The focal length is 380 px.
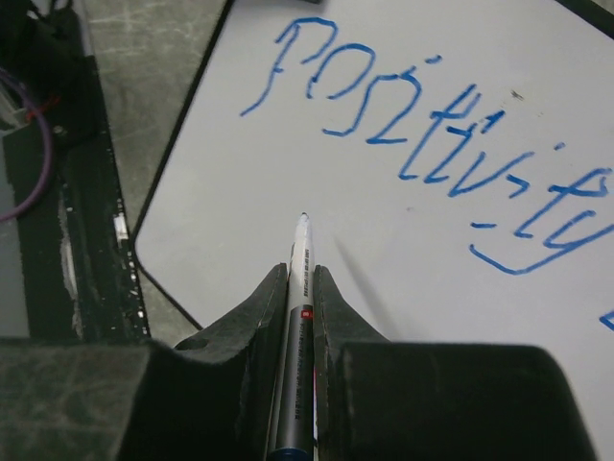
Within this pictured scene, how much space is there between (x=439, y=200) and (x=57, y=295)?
372mm

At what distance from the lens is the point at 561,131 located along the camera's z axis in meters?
0.16

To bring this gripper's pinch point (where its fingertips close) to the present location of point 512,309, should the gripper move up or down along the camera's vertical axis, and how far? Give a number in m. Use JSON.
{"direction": "down", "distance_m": 0.022}

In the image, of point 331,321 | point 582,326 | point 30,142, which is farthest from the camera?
point 30,142

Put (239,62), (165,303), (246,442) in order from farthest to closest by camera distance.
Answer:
(165,303)
(239,62)
(246,442)

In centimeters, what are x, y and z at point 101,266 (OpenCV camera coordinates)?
(-21.1, 3.7, 37.3)

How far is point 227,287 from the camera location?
26.4 cm

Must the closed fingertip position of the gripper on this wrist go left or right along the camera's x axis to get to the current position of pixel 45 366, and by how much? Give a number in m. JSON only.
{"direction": "left", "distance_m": 0.019}

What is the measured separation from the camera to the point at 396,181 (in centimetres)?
19.6

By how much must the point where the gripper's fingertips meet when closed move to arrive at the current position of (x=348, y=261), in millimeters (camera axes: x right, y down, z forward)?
(25, 1, 71)

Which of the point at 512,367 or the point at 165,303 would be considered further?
the point at 165,303

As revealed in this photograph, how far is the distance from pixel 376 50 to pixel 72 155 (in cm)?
37.7

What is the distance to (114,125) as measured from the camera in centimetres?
42.2

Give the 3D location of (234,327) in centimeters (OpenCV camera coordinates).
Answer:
(-1.9, 2.3, 8.9)

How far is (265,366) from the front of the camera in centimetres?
8.7

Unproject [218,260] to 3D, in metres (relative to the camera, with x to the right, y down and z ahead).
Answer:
(-0.066, 0.022, 0.260)

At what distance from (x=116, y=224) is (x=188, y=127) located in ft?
0.65

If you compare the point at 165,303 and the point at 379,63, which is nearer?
the point at 379,63

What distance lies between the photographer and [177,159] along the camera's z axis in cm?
25.1

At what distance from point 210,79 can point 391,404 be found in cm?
22.8

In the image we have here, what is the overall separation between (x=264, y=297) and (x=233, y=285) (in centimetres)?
15.4

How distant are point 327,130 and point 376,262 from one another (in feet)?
0.25

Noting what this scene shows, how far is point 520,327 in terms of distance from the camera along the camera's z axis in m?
0.19

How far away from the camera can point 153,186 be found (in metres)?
0.27

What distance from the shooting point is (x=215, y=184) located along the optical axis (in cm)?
24.4

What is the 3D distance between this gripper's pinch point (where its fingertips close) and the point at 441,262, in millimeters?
87

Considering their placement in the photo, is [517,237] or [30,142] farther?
[30,142]
